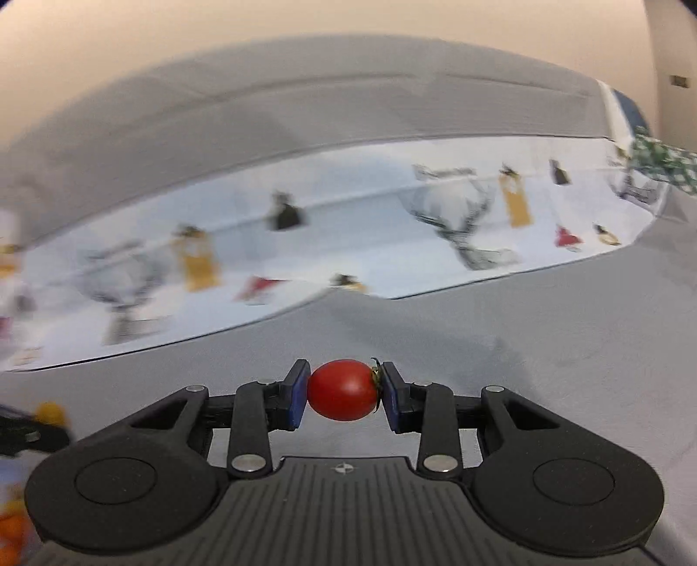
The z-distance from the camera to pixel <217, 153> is 45.5 cm.
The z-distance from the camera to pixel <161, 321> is 44.4 cm.
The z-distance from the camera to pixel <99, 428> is 26.6 cm.
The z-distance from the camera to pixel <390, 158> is 50.8 cm.
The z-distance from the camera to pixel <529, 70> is 52.7 cm.
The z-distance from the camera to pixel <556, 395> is 23.9 cm.
